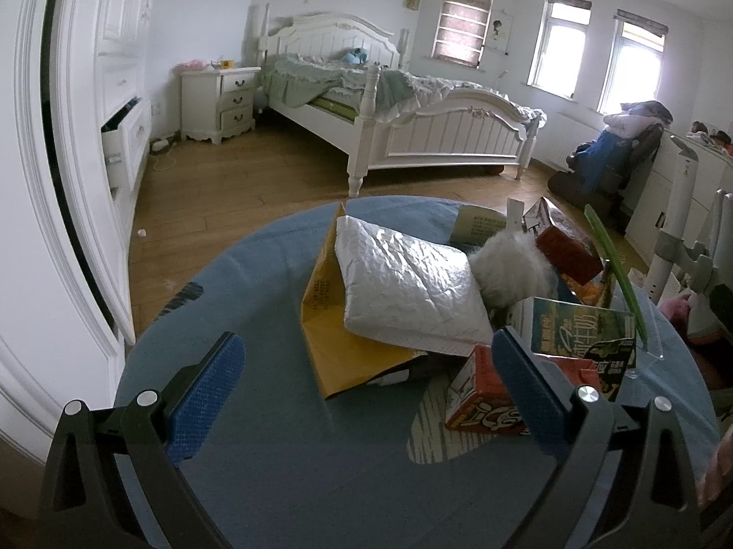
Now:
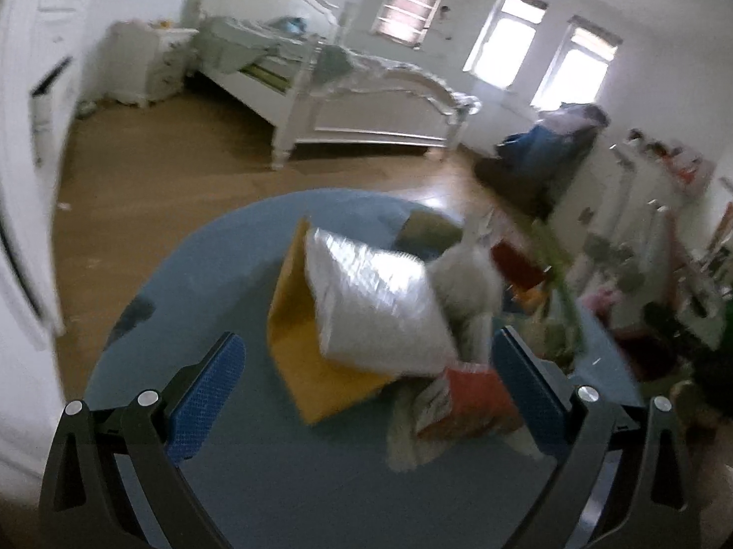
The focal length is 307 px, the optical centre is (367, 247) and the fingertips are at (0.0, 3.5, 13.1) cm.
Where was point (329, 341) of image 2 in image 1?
[348, 311]
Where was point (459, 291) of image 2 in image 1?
[499, 276]
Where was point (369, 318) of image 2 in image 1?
[392, 292]
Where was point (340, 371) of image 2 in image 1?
[364, 345]
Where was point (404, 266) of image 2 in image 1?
[440, 252]
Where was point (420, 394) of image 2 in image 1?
[453, 382]
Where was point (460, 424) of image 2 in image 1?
[490, 415]
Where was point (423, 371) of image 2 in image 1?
[452, 351]
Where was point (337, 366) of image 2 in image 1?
[362, 339]
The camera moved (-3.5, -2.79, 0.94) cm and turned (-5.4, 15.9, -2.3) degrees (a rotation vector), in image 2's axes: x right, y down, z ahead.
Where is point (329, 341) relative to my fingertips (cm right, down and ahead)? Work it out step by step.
Same point in image 1: (348, 311)
Lens distortion: small
Corrected for the turn = (348, 311) rotated by (5.4, -15.9, 2.3) degrees = (257, 281)
Parallax in x = 257 - 329 = -72 px
Pixels from centre = 257 - 367 = -110 px
Depth = (focal length * move right - pixels from centre * move ahead) / parallax = (307 * (-3.5) - (-110) * 0.94) / (-72) = (-1074.5 - (-103.4)) / (-72) = -971.1 / (-72) = 13.5 cm
Right of the camera: about -1.8 cm
Down from the camera: about 4.3 cm
From the fingertips = (right, down, depth) - fingertips = (-1.8, 4.3, 13.5) - (0.0, 3.5, 13.1) = (-1.8, 0.8, 0.4) cm
Would the fingertips close on that exact spot? yes
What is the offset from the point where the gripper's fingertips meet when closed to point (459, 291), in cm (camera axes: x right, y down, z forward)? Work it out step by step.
Same point in image 1: (499, 276)
Lens distortion: too large to triangulate
Depth by eye: about 20.9 cm
Right of the camera: about 6.5 cm
Down from the camera: about 3.1 cm
From the fingertips = (right, down, depth) - fingertips = (6.5, 3.1, 20.9) - (0.0, 3.5, 13.1) = (6.5, -0.4, 7.8) cm
Would the fingertips close on that exact spot? no
